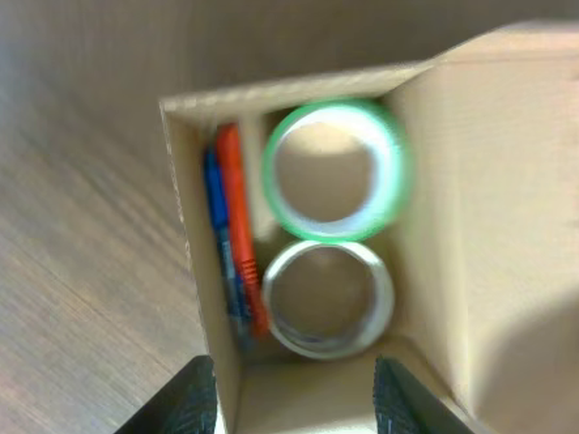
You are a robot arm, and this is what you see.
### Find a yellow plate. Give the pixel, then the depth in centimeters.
Can't see any yellow plate

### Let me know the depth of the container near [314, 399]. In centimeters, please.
27.0

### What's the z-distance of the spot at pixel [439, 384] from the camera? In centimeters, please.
26.2

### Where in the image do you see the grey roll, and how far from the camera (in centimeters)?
[327, 344], 33.1 cm

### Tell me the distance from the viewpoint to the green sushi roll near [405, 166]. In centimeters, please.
Can't see any green sushi roll

